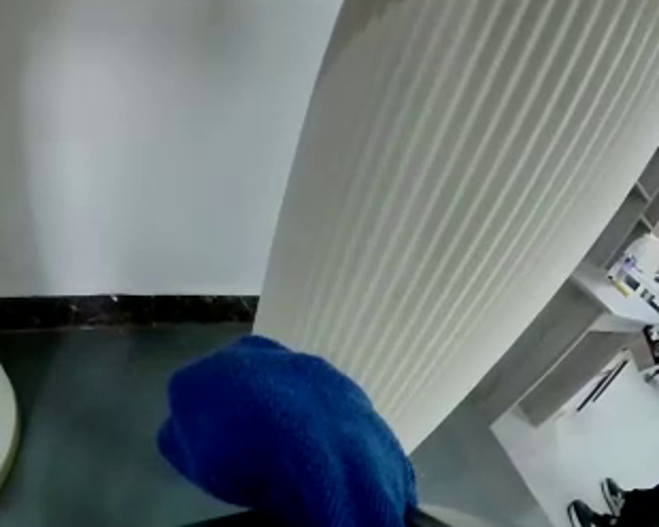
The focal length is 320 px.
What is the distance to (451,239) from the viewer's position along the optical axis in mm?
205

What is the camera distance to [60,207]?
1.656ft

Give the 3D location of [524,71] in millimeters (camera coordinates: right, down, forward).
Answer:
(102, -110, 155)

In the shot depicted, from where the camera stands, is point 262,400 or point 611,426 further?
point 611,426

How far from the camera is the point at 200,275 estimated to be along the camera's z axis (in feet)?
2.261

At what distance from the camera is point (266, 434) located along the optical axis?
0.071 meters

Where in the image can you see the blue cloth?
(300, 462)

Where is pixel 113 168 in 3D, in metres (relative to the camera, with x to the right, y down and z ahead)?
(-0.371, -0.180, 0.517)

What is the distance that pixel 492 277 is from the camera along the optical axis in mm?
213

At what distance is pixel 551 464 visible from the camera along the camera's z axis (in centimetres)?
98.1

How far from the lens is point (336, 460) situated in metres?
0.071

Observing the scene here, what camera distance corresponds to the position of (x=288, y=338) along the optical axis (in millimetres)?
297

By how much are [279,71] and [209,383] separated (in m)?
0.586

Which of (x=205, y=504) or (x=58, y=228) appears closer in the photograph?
(x=205, y=504)

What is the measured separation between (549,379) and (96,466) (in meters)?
1.549

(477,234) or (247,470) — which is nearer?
(247,470)

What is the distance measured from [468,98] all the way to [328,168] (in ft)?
0.341

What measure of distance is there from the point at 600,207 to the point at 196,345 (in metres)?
0.737
